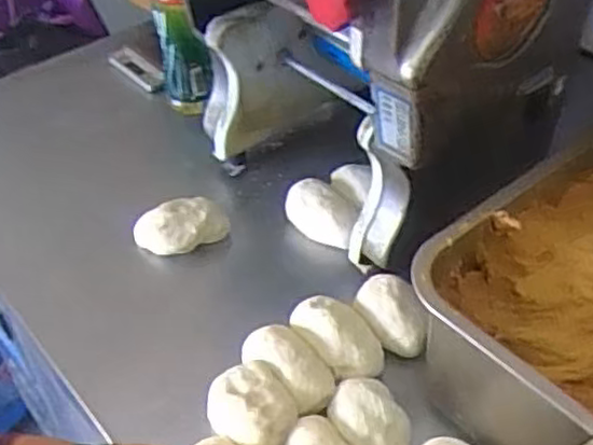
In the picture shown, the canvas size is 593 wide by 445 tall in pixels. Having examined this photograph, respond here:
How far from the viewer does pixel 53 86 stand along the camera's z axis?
100.2 cm

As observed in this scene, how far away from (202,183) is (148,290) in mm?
183

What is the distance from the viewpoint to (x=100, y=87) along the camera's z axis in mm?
968

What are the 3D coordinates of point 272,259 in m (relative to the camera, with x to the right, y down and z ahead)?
(-0.027, 0.040, 0.816)

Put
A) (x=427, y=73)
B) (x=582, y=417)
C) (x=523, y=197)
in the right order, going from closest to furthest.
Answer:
(x=582, y=417) → (x=427, y=73) → (x=523, y=197)

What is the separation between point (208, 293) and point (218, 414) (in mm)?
325

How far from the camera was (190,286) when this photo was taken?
908 millimetres

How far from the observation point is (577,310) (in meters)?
0.571

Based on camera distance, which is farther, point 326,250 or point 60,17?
point 60,17

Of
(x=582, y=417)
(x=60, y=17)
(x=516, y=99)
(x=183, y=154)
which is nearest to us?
(x=582, y=417)

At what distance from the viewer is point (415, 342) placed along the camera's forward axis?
0.653 meters

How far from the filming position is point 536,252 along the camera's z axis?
2.021 feet

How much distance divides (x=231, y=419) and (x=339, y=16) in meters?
0.313

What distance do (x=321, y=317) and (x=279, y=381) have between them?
78mm

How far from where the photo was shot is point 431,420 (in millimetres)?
611

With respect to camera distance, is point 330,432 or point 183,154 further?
point 183,154

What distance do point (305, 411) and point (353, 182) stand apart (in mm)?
268

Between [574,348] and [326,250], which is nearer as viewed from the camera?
[574,348]

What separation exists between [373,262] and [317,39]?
258mm

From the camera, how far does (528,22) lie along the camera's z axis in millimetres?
598

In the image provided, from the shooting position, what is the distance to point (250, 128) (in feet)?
2.770

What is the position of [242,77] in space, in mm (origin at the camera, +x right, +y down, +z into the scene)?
(-58, -153, 796)

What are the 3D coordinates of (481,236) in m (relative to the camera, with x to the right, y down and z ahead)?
(0.146, 0.011, 0.595)
